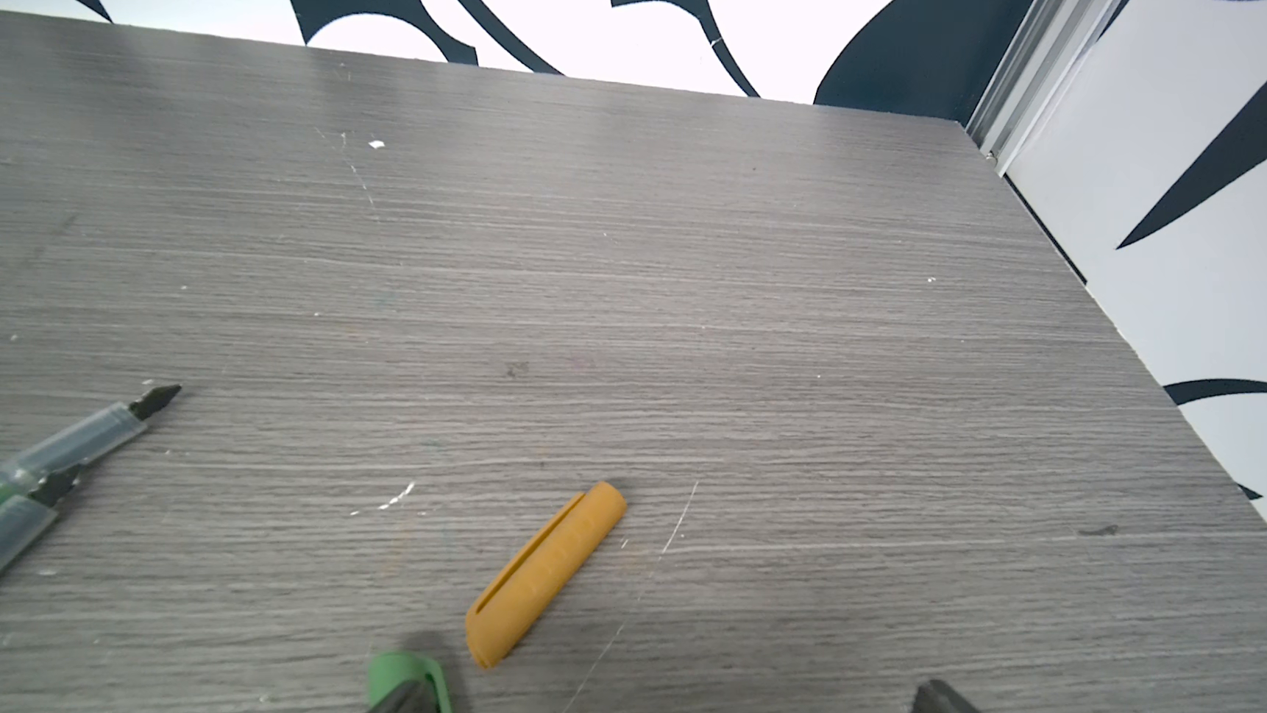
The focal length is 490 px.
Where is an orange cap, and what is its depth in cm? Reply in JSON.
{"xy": [508, 608], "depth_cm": 13.7}
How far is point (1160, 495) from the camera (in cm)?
20.9
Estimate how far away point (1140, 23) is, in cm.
33.2
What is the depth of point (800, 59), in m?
0.381
